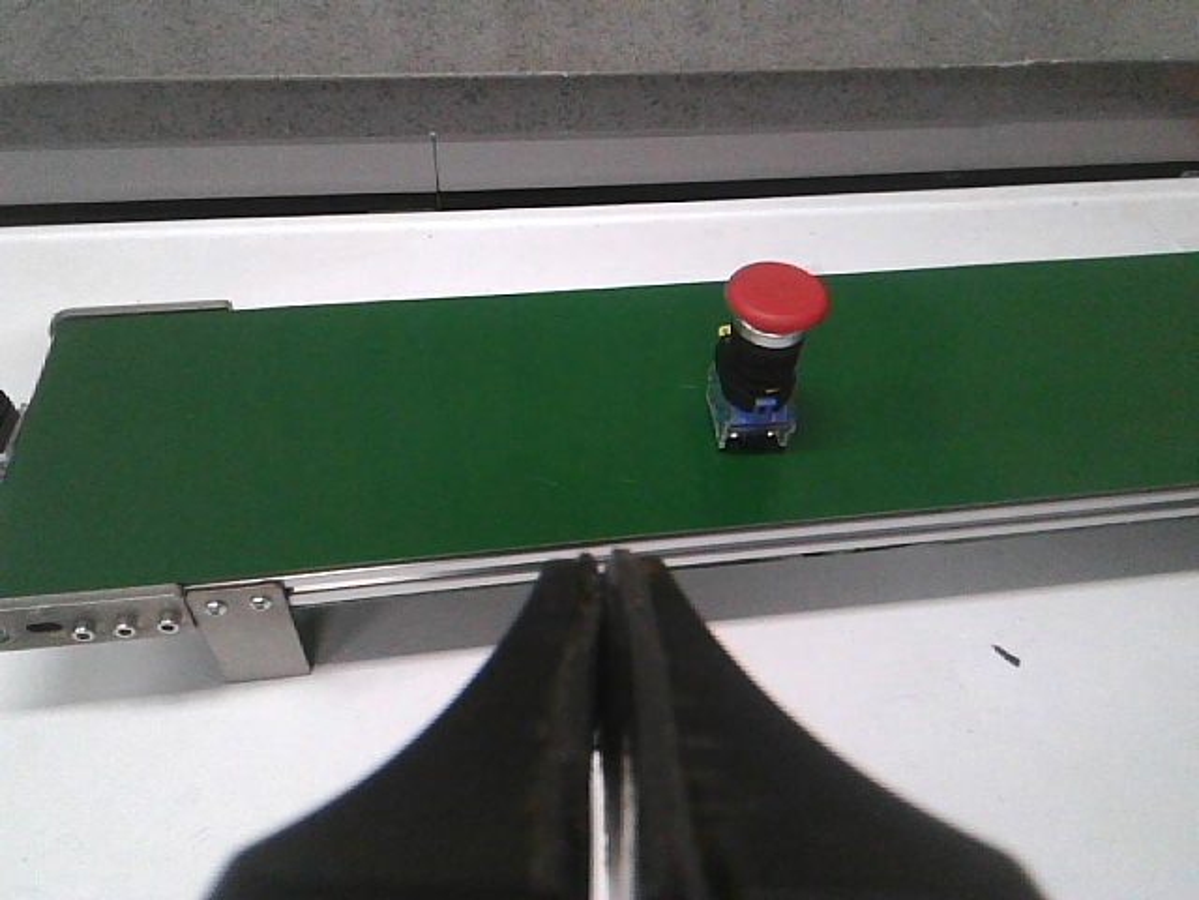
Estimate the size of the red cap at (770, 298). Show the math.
Real size ~ 3.7 cm
Edge pixels: (725, 298), (827, 298)
Size in pixels = 827 - 725 = 102 px
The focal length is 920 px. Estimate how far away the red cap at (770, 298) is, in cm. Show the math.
Depth = focal length * real size / size in pixels = 920 * 3.7 / 102 = 33.4 cm
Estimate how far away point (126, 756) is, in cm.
35.5
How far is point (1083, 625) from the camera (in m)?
0.42
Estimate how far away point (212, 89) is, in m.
0.52
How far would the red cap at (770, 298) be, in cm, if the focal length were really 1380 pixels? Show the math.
Depth = focal length * real size / size in pixels = 1380 * 3.7 / 102 = 50.1 cm
